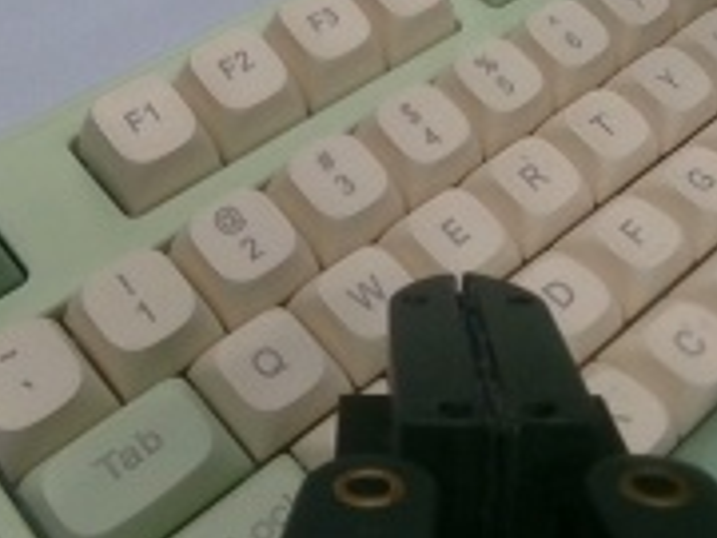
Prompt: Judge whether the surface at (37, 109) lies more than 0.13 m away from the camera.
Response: yes

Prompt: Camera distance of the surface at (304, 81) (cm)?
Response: 16 cm

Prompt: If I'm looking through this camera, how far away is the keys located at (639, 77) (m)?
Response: 0.16 m

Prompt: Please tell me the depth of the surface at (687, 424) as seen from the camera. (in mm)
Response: 127 mm

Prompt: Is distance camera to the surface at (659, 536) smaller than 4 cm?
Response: no

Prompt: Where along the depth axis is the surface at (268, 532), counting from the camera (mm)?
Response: 112 mm

